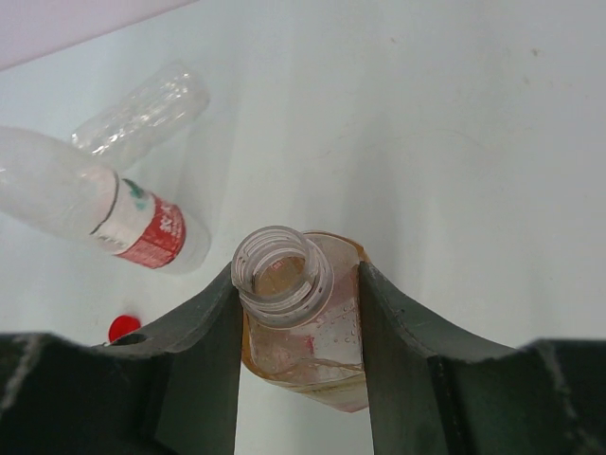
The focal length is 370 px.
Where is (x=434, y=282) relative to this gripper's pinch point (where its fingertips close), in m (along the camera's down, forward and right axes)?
(0.025, 0.143, 0.102)

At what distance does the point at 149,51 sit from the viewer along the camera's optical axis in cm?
54.4

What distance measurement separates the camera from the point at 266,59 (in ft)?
1.48

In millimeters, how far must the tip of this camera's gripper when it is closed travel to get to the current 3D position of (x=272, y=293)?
25

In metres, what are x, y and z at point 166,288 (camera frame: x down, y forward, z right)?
(0.060, 0.380, -0.145)

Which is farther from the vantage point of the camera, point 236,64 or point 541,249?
point 236,64

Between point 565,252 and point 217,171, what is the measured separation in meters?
0.33

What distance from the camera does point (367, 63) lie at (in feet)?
1.30

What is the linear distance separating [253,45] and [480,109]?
0.961 ft

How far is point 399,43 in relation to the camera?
0.39 meters

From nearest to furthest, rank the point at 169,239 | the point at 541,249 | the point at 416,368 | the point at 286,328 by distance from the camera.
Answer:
the point at 416,368 → the point at 286,328 → the point at 541,249 → the point at 169,239

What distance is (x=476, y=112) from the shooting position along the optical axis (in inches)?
13.07

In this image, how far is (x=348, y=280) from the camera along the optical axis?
0.466ft

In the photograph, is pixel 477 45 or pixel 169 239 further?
pixel 477 45

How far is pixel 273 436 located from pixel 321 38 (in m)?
0.42

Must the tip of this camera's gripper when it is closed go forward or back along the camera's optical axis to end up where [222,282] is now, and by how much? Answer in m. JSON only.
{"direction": "back", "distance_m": 0.030}

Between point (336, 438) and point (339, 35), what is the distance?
0.41 m

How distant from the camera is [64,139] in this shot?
53.7 centimetres

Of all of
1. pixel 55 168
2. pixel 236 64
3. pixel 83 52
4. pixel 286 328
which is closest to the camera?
pixel 286 328

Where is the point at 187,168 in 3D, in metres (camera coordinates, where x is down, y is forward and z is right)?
(-0.072, 0.430, -0.139)

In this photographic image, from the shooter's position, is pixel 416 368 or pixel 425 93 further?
pixel 425 93

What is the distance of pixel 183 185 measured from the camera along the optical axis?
16.67 inches

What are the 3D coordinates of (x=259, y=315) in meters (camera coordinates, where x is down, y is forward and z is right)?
(0.029, 0.126, -0.016)

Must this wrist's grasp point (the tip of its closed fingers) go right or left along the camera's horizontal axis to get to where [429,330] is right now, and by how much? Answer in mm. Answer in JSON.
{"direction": "right", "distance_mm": 28}

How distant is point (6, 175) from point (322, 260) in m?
0.20

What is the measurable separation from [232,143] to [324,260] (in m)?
0.32

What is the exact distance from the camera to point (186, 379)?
6.9 centimetres
